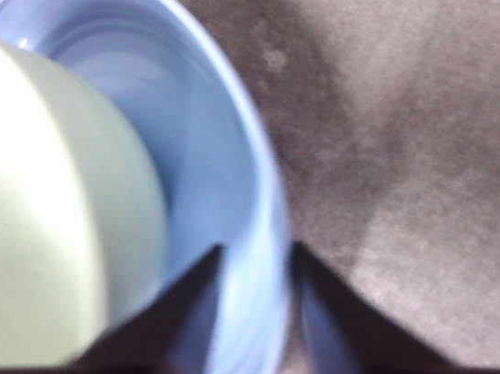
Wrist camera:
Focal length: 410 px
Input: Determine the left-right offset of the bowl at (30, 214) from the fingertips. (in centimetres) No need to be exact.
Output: Left: 10 centimetres
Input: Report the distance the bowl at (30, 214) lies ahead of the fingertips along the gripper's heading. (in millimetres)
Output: 55 millimetres
